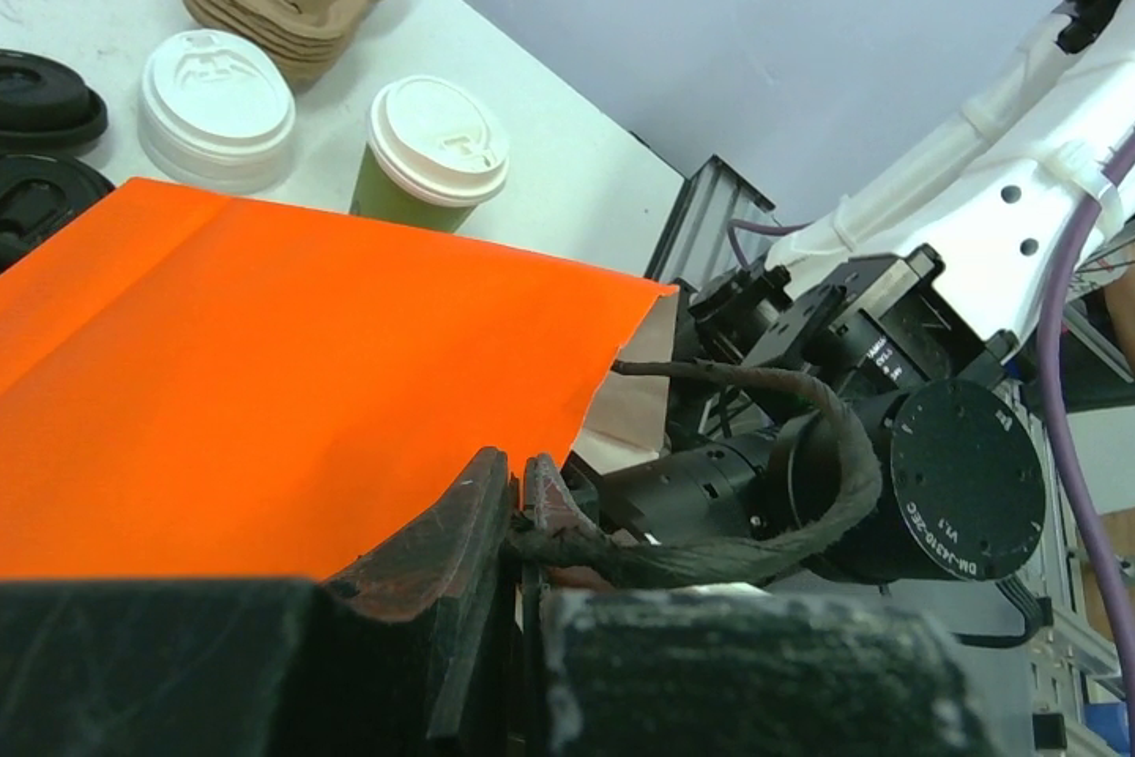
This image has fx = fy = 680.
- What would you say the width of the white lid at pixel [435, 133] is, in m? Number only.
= 0.087
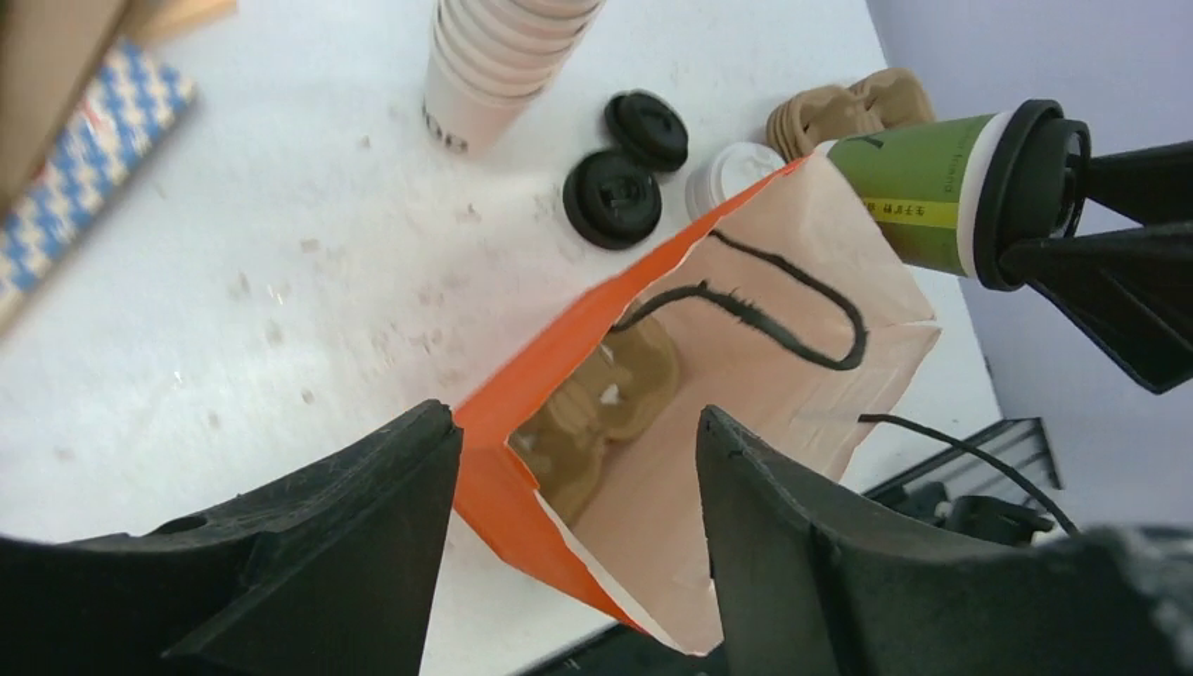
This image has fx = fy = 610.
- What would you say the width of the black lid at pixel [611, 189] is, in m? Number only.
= 0.084
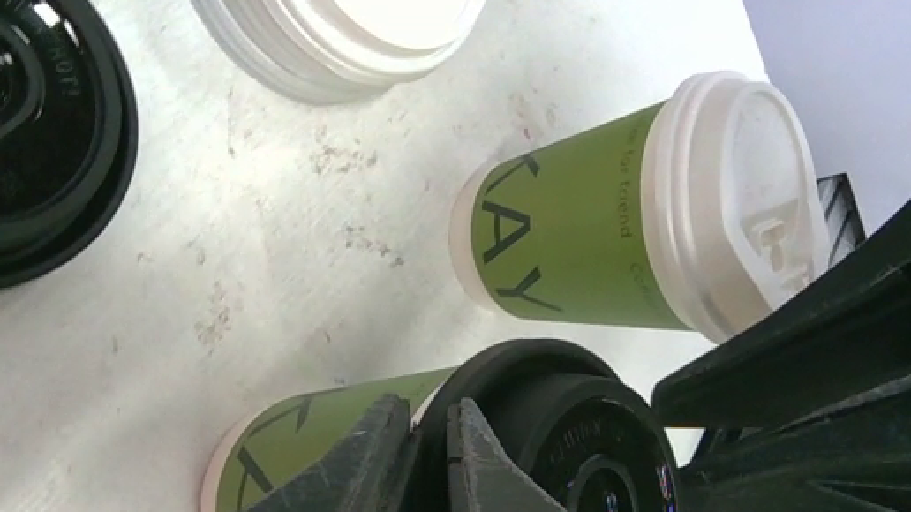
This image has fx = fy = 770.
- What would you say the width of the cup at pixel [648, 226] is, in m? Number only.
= 0.074
